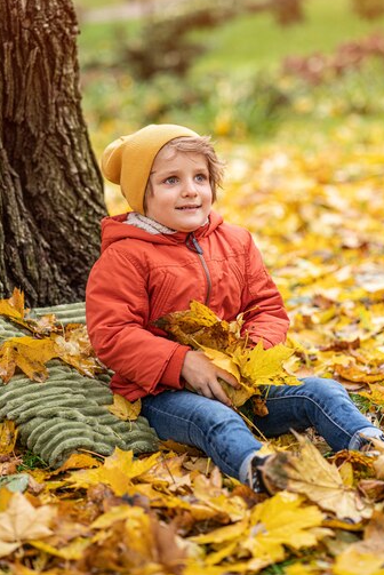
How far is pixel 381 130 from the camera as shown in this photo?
867 cm

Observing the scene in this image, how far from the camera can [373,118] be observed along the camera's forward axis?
10133 mm

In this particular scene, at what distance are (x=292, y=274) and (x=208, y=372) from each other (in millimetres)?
1994

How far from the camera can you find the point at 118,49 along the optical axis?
44.6 feet

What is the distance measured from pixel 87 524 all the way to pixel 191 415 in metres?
0.48

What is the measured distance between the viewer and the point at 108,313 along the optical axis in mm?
2636

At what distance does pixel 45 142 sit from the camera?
334 cm

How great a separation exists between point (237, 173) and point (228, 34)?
604 inches

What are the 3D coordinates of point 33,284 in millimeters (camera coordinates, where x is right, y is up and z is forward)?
(-582, 13, 3326)

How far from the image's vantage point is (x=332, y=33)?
21.0 m

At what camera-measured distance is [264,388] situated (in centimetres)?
269

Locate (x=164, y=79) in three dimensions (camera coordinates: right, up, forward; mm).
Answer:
(-380, 2820, 12166)

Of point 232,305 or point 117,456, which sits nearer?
point 117,456

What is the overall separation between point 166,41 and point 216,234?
11500mm

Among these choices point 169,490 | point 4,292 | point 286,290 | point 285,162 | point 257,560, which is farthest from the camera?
point 285,162

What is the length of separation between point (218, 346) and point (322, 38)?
747 inches

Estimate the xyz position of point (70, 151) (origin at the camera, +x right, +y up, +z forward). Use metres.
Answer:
(-0.46, 0.52, 3.42)

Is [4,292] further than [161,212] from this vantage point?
Yes

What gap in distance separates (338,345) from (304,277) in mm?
1010

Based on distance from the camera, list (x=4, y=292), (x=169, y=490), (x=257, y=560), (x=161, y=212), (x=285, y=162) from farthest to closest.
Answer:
1. (x=285, y=162)
2. (x=4, y=292)
3. (x=161, y=212)
4. (x=169, y=490)
5. (x=257, y=560)

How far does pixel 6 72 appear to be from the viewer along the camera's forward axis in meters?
3.19

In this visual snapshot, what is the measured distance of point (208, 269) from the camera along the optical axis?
2.77 m

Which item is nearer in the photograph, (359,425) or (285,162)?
(359,425)
